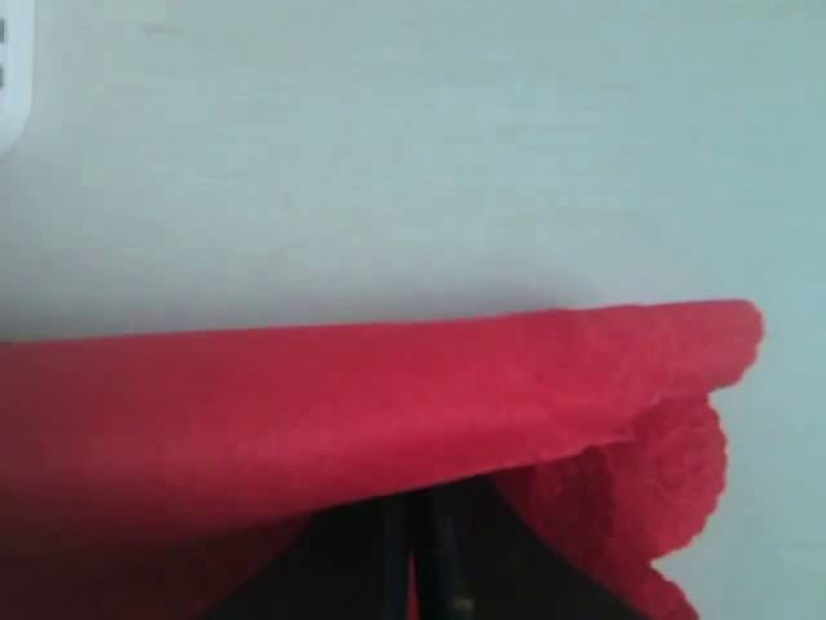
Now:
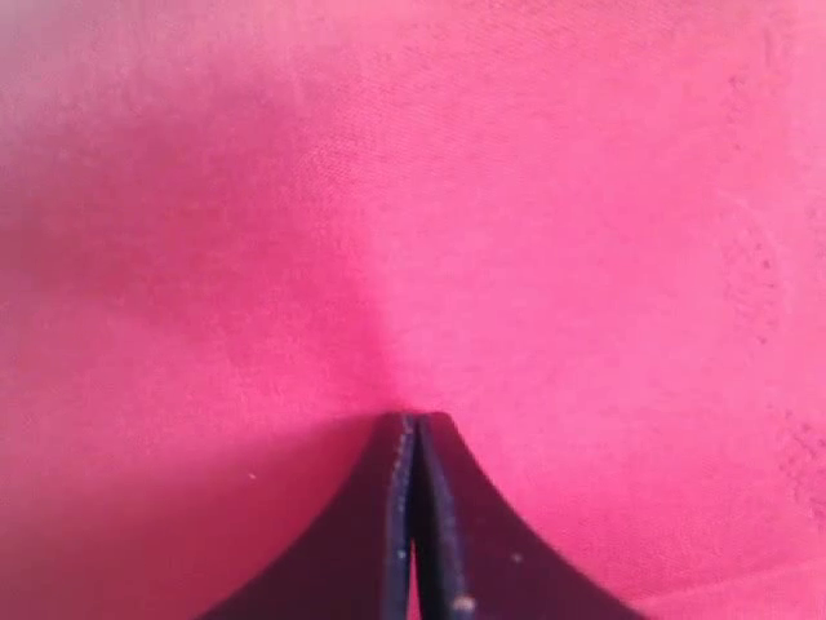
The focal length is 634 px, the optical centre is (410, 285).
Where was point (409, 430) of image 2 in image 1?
on the gripper
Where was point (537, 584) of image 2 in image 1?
on the gripper
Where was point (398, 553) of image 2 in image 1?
on the gripper
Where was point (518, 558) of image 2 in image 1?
on the gripper
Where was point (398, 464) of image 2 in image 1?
on the gripper
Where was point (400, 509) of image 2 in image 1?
on the gripper
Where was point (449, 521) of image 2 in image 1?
on the gripper
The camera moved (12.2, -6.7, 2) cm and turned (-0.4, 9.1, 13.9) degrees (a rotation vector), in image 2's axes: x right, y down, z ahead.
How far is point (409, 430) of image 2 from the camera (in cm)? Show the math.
Match in image 1: it moves with the camera, so can't triangulate
Depth by eye ≈ 10.8 cm
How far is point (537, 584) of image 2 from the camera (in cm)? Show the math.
Match in image 1: it moves with the camera, so can't triangulate
Depth by eye ≈ 6.7 cm
